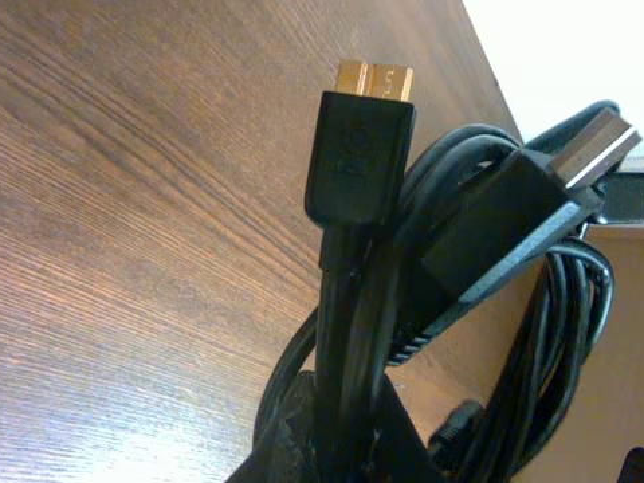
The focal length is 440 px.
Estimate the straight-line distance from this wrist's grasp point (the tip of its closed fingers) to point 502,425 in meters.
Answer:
0.05

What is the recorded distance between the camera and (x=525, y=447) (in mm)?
119

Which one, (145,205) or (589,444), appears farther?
(589,444)

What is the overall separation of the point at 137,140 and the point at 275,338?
184 millimetres

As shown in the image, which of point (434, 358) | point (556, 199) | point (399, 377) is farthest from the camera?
point (434, 358)

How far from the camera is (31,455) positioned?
24.4cm

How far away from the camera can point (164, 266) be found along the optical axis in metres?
0.29

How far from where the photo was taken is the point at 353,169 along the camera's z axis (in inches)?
3.04

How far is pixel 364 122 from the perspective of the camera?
0.254ft

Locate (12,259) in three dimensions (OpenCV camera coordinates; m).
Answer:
(-0.156, 0.009, 0.230)

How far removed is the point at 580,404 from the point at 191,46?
0.83 m

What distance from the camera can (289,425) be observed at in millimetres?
69

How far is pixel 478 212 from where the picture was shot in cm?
7.6

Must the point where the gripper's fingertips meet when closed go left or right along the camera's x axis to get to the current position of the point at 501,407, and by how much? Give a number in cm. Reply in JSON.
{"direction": "right", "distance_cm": 4.5}

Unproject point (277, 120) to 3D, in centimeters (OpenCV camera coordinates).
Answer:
(-3.5, -9.5, 34.4)

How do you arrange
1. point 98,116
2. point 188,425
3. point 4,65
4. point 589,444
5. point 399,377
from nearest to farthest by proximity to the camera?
point 4,65 → point 98,116 → point 188,425 → point 399,377 → point 589,444

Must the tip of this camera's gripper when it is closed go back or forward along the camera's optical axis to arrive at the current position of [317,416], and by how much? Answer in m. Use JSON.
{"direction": "back", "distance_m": 0.017}

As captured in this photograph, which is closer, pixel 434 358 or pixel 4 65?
pixel 4 65

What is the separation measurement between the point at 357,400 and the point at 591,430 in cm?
84.7

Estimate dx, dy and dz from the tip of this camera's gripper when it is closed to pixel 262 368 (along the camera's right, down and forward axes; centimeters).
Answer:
(-5.3, 6.8, 25.9)

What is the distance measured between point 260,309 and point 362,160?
0.28m

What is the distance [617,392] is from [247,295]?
0.73 meters

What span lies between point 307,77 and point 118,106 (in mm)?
159

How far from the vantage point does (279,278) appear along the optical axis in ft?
1.18

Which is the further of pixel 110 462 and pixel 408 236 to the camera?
pixel 110 462

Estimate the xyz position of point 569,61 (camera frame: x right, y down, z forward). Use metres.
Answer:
(0.328, -0.240, 0.553)

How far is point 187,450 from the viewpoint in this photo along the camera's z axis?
31.2cm
